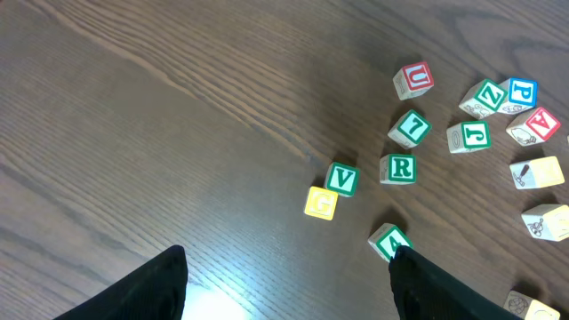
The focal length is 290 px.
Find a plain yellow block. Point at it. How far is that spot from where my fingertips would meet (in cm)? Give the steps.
Where the fingertips would meet: at (283, 262), depth ≈ 9.5 cm
Plain yellow block: at (323, 198), depth ≈ 30.5 cm
Ahead = object depth − fingertip depth = 30.5 − 9.5 = 21.0 cm
Right of the fingertips ≈ 3.9 cm
Down from the fingertips ≈ 0.7 cm
Distance = √(ahead² + right² + down²) = √(21.0² + 3.9² + 0.7²) = 21.4 cm
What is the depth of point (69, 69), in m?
0.362
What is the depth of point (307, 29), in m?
0.367
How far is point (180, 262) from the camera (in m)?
0.092
